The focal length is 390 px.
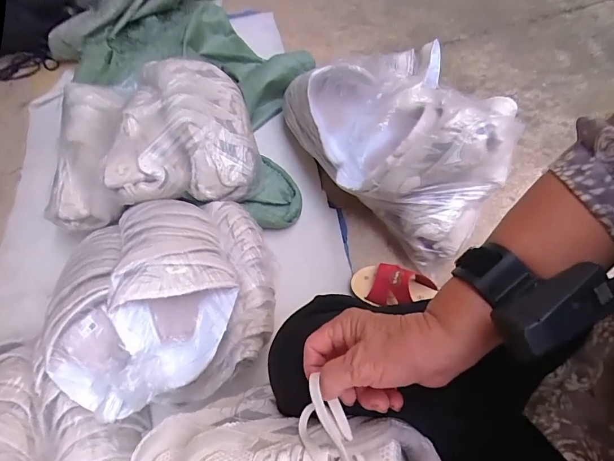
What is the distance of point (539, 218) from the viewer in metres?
0.273

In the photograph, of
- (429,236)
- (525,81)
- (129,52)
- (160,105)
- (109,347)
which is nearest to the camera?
(109,347)

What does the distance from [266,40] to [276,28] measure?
0.217 ft

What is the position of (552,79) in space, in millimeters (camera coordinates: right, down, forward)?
(678, -416, 1076)

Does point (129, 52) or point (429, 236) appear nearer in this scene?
point (429, 236)

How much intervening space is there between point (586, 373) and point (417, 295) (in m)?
0.495

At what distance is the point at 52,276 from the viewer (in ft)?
3.127

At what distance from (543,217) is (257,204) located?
2.255 feet

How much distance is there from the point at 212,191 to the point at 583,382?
2.345ft

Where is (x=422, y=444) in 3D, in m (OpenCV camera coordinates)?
(0.093, 0.173, 0.316)

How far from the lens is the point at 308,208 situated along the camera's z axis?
88.7 cm

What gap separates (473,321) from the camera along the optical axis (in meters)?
0.259

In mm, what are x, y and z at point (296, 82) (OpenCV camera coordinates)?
(-23, -324, 856)

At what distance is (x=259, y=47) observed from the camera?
1.323 meters

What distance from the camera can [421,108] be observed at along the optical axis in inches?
27.44

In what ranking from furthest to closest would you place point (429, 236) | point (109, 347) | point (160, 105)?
point (160, 105) → point (429, 236) → point (109, 347)

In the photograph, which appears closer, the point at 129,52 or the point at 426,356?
the point at 426,356

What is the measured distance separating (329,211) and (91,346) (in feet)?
1.741

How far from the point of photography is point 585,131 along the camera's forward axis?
27.1 cm

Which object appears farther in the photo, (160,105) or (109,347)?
(160,105)

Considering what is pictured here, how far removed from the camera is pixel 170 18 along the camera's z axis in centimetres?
125.1

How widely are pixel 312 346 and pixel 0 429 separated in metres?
0.584

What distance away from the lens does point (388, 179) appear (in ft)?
2.323
